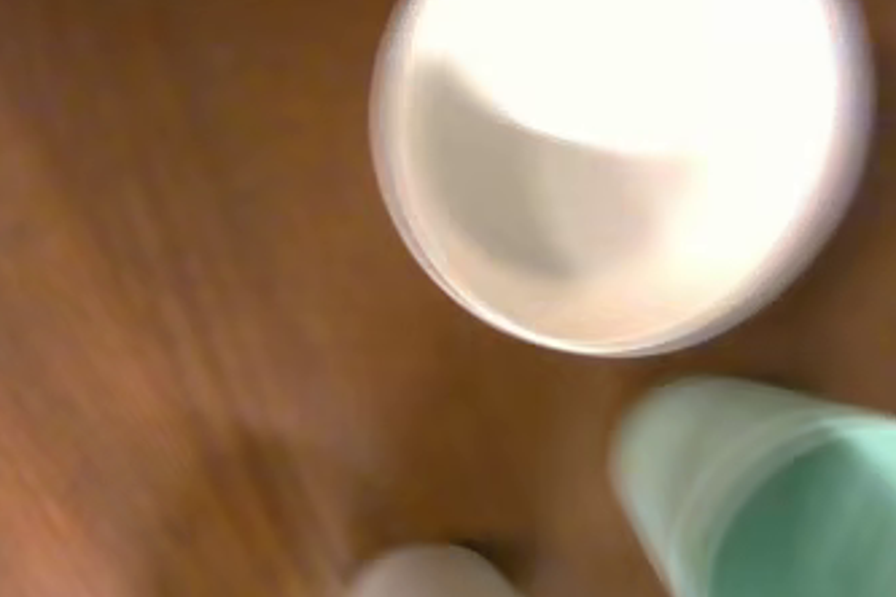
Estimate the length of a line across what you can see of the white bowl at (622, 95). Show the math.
Physical span ≈ 15.6 cm
Opposite edges: (372, 112), (867, 112)
Apparent span = 867 - 372 = 495 px
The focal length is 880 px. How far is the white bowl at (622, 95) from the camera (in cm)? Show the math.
Depth = focal length * physical span / apparent span = 880 * 15.6 / 495 = 27.7 cm
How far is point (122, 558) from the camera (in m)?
0.291
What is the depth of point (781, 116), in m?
0.244
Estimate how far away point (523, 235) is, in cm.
27.3
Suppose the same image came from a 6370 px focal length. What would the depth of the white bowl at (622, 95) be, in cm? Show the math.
Depth = focal length * physical span / apparent span = 6370 * 15.6 / 495 = 200.8 cm
